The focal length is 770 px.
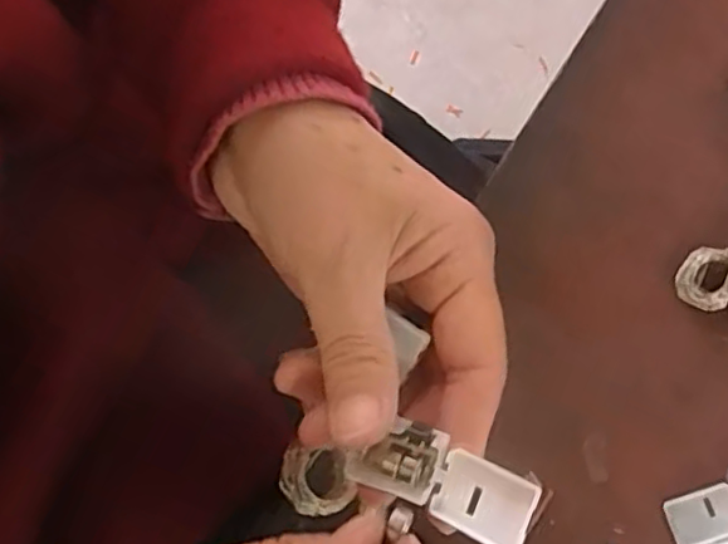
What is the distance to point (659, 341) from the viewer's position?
30.9cm

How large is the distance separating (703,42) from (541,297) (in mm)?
133

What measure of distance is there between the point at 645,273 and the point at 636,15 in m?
0.11

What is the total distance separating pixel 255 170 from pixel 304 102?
25 millimetres

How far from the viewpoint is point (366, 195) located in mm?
227

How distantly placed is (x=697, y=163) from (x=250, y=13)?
192 mm

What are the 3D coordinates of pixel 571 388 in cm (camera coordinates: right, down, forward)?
(8.8, 4.8, 31.5)

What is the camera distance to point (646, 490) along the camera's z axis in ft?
0.98

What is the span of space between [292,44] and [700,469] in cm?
22.5

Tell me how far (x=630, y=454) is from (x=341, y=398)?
150 mm

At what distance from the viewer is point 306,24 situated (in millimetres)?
247

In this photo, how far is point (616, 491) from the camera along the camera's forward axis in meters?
0.30

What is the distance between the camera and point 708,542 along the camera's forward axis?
29.0 cm

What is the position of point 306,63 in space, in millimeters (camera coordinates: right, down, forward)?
(-16, -64, 239)

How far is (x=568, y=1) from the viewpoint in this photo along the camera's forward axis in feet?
3.48

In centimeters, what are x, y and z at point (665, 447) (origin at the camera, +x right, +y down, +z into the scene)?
(12.4, 7.1, 30.2)

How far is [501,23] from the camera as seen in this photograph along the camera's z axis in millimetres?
1075

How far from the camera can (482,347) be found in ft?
0.75
